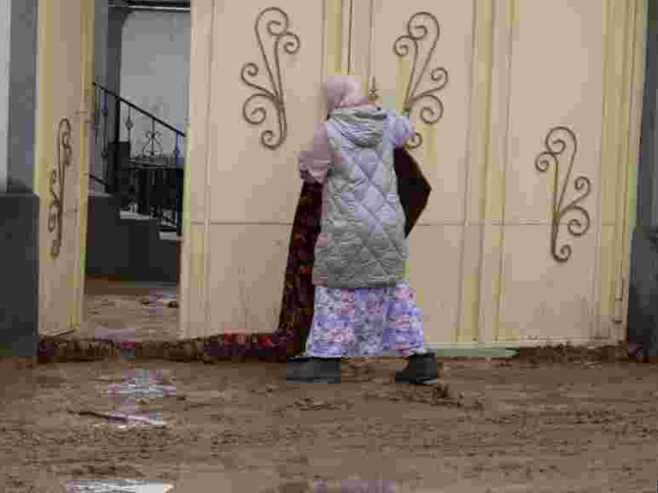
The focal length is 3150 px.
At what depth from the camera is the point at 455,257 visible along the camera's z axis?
18.4 m

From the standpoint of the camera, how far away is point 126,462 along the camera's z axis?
1278cm

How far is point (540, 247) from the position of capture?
18599 millimetres

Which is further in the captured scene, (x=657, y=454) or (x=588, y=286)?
(x=588, y=286)

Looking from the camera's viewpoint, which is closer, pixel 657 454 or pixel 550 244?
pixel 657 454

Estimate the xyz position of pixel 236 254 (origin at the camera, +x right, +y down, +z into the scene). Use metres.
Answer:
(-0.52, 0.05, 17.82)

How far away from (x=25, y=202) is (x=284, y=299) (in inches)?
60.8

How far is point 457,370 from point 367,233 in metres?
1.83

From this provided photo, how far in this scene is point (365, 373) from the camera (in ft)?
57.4

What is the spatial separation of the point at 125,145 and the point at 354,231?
1698 centimetres

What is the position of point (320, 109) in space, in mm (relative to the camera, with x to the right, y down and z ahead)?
(-46, -784, 17960)

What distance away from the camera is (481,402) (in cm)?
1586

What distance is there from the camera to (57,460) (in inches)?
504

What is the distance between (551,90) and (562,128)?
24cm

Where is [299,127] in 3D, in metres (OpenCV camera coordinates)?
(-0.17, -0.67, 17.87)

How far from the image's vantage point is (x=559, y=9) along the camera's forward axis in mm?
18512

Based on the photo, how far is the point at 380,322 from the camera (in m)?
16.7

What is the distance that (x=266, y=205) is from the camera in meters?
17.8

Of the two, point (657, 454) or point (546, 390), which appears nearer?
point (657, 454)

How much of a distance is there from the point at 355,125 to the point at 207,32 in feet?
5.43

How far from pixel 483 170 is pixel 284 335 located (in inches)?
65.6
